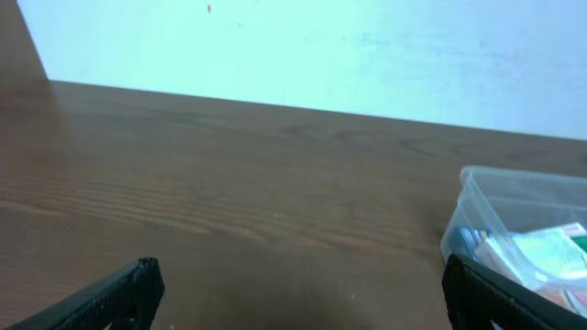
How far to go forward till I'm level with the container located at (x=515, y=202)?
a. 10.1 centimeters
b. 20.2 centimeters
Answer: b
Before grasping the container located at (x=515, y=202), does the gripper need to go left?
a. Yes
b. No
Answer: b
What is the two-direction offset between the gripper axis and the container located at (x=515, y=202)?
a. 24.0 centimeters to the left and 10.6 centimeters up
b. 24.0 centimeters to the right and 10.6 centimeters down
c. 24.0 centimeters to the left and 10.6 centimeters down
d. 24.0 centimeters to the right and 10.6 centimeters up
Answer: b
